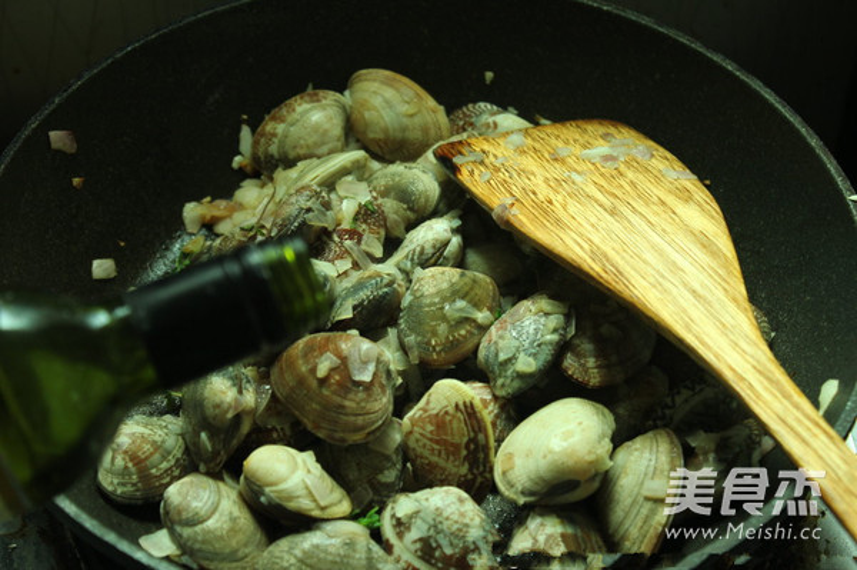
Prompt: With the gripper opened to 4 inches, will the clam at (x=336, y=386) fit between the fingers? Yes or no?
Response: Yes

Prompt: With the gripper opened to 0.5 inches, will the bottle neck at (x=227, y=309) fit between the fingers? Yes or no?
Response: No

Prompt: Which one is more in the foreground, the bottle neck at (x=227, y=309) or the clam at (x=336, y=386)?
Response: bottle neck

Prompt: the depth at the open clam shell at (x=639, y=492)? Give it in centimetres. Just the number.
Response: 43.8

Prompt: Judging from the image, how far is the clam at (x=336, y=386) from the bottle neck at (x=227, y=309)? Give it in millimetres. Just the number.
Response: 116

